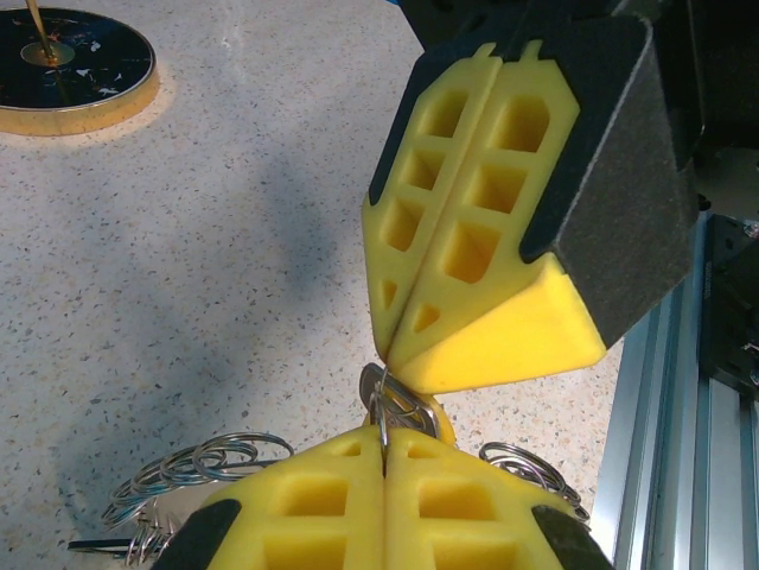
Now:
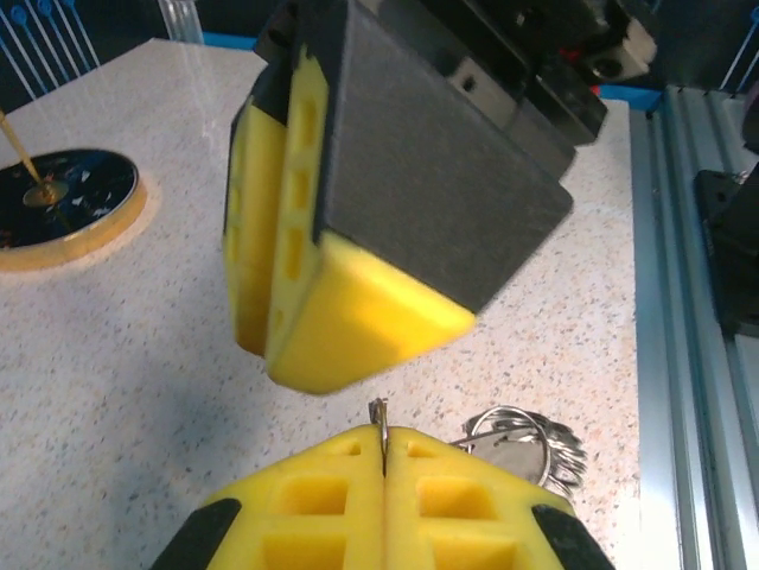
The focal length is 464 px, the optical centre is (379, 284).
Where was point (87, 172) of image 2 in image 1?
[98, 43]
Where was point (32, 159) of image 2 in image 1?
[40, 10]
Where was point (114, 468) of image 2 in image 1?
[79, 367]
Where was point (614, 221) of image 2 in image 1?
hidden
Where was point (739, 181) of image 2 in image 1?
[749, 233]
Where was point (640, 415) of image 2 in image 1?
[609, 433]
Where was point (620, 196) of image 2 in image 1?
hidden
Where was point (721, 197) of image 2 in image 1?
[729, 244]
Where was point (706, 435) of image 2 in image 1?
[662, 465]
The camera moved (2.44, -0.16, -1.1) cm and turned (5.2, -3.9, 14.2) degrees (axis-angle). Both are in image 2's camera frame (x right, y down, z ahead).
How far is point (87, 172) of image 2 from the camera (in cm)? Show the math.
Same point in image 1: (98, 43)
Lens distortion: small
Without the rotation = (98, 43) rotated by (-5.2, 3.9, -14.2) degrees = (107, 168)
Disparity in x = 107 - 87 = 20 px
Pixels from centre = 107 - 379 = -272 px
Depth = (focal length × move right - pixels from centre × move ahead) / disparity = (464 × 2.44 - (-272) × (-1.1)) / 20 = (1132.16 - 299.2) / 20 = 832.96 / 20 = 41.6 cm
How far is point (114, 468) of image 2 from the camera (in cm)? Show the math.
Same point in image 1: (79, 367)
Lens distortion: small
Without the rotation = (79, 367) rotated by (-5.2, 3.9, -14.2) degrees = (148, 474)
Disparity in x = 148 - 114 = 34 px
Pixels from centre = 148 - 379 = -231 px
Depth = (focal length × move right - pixels from centre × move ahead) / disparity = (464 × 2.44 - (-231) × (-1.1)) / 34 = (1132.16 - 254.1) / 34 = 878.06 / 34 = 25.8 cm
